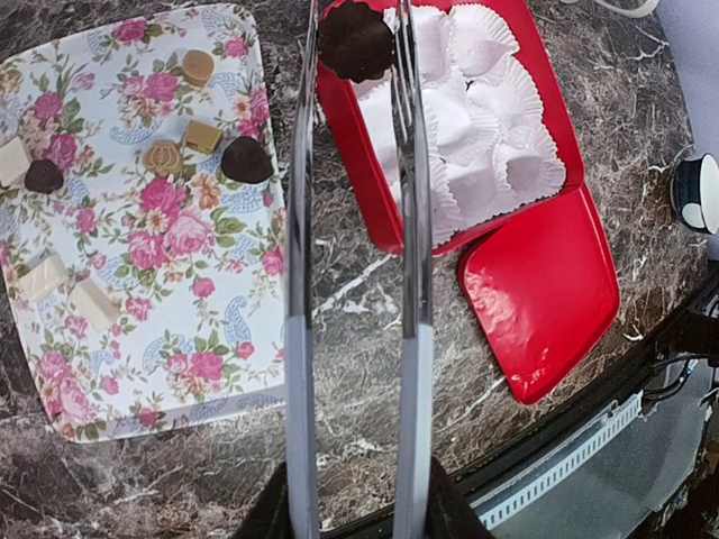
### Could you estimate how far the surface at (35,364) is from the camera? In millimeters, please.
210

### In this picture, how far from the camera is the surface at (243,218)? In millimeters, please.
257

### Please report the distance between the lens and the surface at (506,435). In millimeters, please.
357

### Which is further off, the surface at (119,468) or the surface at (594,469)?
surface at (594,469)

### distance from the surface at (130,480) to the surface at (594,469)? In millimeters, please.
568

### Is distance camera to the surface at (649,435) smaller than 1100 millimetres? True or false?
true

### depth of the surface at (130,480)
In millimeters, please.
252

